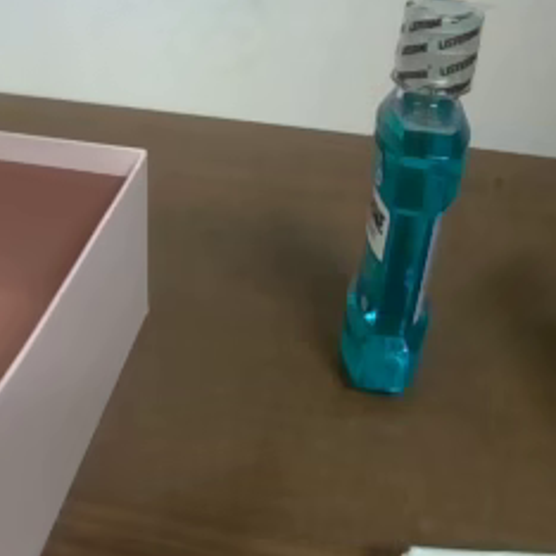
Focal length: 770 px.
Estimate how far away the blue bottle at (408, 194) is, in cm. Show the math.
Actual size ≈ 3.2 cm
Edge pixels: (374, 189), (451, 201)
Size in the image = √((451 - 374)² + (201 - 189)²) = 78 px
Depth = focal length × actual size / size in the image = 770 × 3.2 / 78 = 31.6 cm
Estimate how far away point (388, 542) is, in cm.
28.9
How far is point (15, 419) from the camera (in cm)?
23.0
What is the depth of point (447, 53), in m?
0.290
